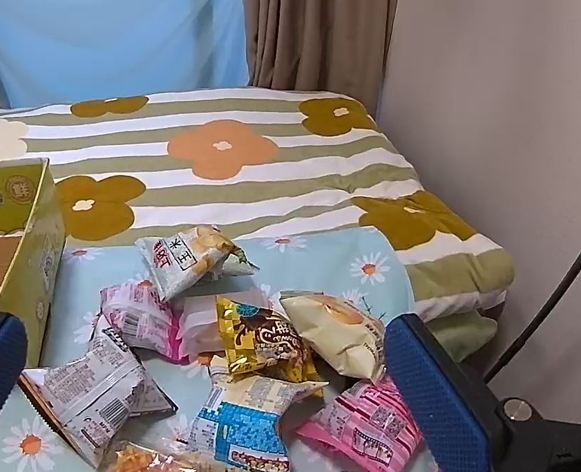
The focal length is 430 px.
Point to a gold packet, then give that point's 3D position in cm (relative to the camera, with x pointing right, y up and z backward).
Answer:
(264, 341), at (-2.0, -9.3, -36.7)

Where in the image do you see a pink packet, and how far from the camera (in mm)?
[368,427], 315 mm

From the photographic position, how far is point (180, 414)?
1.194ft

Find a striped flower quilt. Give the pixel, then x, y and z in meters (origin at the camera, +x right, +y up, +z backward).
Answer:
(237, 147), at (-0.137, 0.232, -1.089)

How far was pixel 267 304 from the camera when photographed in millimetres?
470

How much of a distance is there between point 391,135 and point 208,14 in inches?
32.87

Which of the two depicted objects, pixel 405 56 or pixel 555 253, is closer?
pixel 555 253

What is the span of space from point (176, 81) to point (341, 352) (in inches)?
57.39

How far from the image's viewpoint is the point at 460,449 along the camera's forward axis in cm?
8.2

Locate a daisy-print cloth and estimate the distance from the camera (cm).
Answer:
[9,444], 29.8 cm

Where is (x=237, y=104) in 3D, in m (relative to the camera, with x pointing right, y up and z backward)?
(-0.160, 0.413, -1.274)

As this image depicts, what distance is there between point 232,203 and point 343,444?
0.663 meters

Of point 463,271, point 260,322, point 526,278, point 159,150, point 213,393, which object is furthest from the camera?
point 159,150

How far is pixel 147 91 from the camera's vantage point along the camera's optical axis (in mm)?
1529

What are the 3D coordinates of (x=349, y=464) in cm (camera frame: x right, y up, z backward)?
(6.2, -20.6, -34.3)

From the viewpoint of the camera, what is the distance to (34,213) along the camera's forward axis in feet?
1.245

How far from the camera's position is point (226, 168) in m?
1.020

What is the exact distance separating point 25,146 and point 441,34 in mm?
1296

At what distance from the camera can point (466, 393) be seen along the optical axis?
88 millimetres

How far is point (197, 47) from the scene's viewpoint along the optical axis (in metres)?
1.490

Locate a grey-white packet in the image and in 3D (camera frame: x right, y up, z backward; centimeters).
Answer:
[99, 392], at (-15.1, -13.4, -30.6)

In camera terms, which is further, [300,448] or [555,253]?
[555,253]
